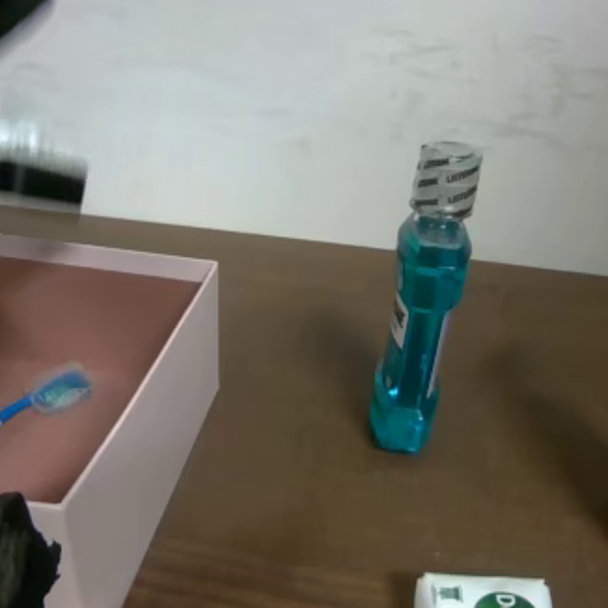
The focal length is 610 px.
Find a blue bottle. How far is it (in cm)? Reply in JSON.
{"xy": [431, 237], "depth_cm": 30.0}
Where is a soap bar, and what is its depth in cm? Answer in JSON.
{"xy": [469, 607], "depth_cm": 24.1}
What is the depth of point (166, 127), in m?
0.593
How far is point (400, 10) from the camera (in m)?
0.523
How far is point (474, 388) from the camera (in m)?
0.426
